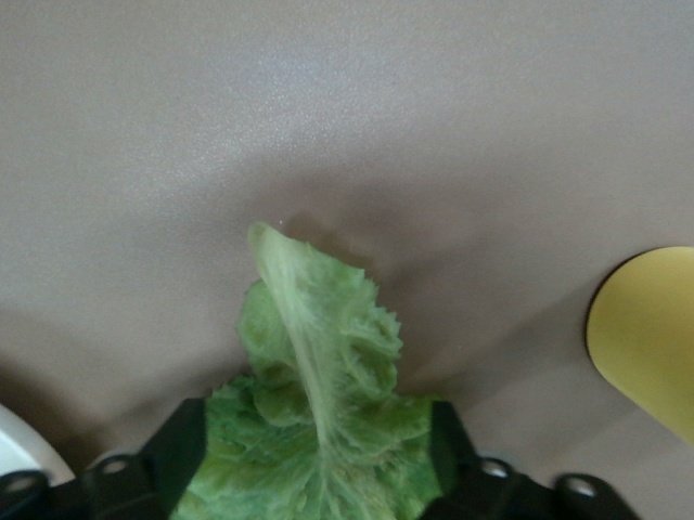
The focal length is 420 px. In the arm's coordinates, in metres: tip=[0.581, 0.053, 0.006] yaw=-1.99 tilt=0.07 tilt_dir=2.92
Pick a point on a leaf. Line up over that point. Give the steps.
Leaf: pixel (315, 369)
Spot straight below the gripper: (321, 414)
Offset right in the picture ≈ -0.001 m
Offset up in the picture ≈ 0.024 m
Picture right, in the arm's axes = (cos(yaw), sin(yaw)) = (cos(-1.99), sin(-1.99)) = (-0.407, -0.913)
Picture up, in the arm's axes = (-sin(yaw), cos(yaw)) = (0.913, -0.407)
Move = offset right * picture right + offset up * picture up = -0.001 * (-0.407, -0.913) + 0.024 * (0.913, -0.407) = (0.022, -0.009) m
Target = tip + move = (0.581, 0.053) + (0.022, -0.009) = (0.603, 0.044) m
Length of the move = sqrt(0.022^2 + (-0.009)^2) = 0.024 m
Lined up before moving (within 0.02 m)? 0.024 >= 0.02, so no
